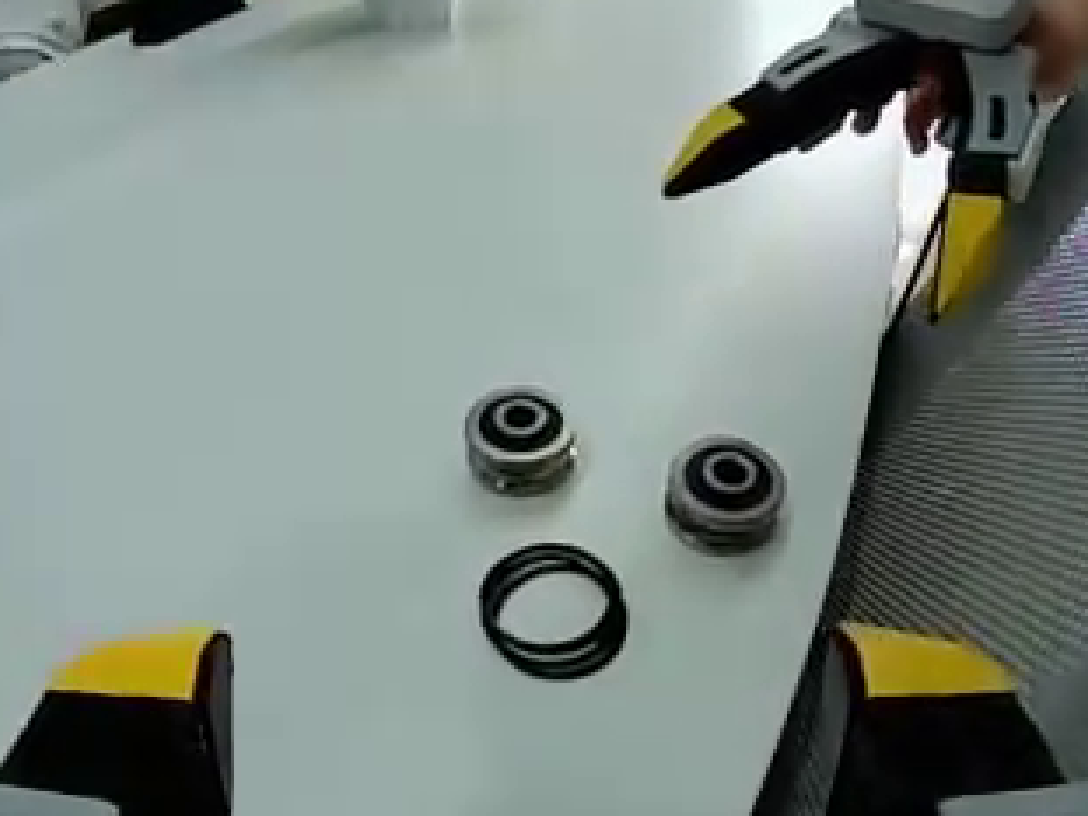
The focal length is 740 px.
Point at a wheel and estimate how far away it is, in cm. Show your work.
Position in the image: (523, 436)
Edge pixels: (467, 443), (575, 443)
Span in the image = 575 - 467 = 108 px
Actual span ~ 4.0 cm
Distance from the camera = focal length * actual span / span in the image = 740 * 4.0 / 108 = 27.4 cm
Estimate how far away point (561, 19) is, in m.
0.91
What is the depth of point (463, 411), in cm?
30.9
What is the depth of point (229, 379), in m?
0.32
